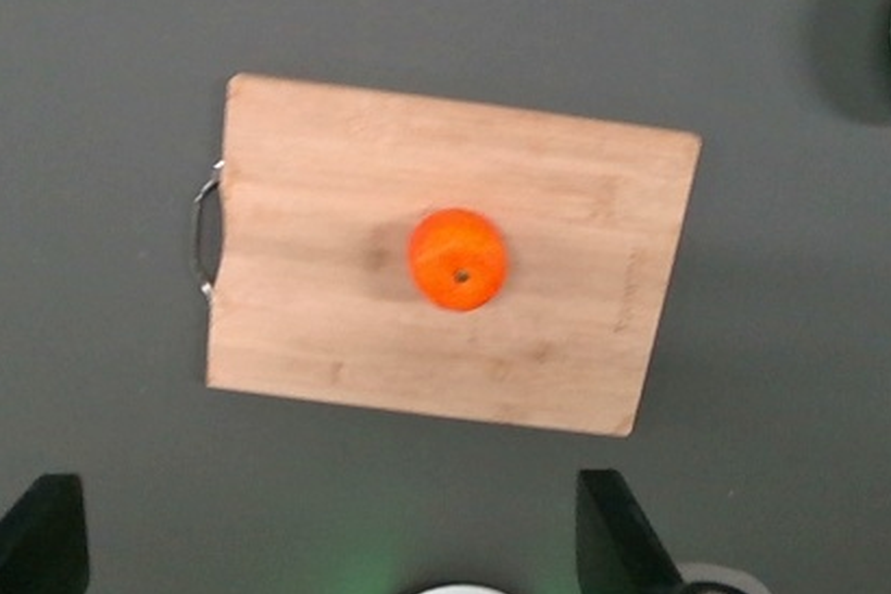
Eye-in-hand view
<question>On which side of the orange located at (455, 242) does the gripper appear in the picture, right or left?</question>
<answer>Left.</answer>
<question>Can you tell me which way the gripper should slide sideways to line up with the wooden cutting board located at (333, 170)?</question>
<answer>Left.</answer>
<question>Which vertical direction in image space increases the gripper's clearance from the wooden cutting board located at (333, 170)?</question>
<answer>Down.</answer>
